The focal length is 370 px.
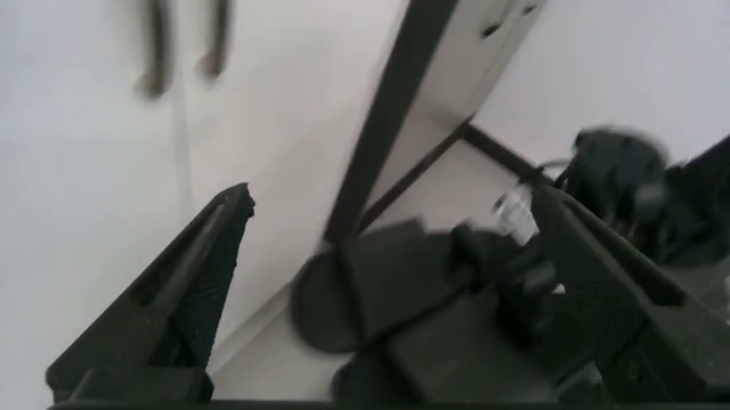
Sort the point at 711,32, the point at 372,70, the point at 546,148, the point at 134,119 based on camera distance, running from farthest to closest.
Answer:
1. the point at 546,148
2. the point at 711,32
3. the point at 372,70
4. the point at 134,119

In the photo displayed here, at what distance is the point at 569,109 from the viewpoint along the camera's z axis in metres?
1.110

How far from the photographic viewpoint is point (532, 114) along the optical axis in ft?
3.855

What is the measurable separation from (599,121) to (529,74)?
24.4 centimetres

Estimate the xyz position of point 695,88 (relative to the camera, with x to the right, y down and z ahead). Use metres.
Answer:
(0.841, -0.304, 0.933)

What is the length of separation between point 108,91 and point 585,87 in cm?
118.7

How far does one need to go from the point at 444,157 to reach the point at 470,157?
115 millimetres

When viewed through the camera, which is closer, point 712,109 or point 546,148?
point 712,109

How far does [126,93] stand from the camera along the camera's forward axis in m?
0.209

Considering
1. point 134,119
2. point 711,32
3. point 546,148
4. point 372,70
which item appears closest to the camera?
point 134,119

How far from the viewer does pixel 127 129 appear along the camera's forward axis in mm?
226

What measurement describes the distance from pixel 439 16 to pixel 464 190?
76.4cm

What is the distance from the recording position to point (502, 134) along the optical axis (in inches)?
49.62

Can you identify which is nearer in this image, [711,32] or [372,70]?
[372,70]

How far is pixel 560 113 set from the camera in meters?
1.129

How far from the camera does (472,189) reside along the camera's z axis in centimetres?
121.6

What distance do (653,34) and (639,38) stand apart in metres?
0.027

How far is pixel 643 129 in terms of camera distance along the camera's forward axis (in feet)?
3.391

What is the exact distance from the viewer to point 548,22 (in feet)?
3.343

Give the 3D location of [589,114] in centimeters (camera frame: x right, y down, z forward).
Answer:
(66.5, -27.7, 108.9)

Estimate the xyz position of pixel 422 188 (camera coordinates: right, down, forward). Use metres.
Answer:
(0.181, -0.061, 1.148)

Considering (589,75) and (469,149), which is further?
(469,149)

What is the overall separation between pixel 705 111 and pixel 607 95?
8.84 inches
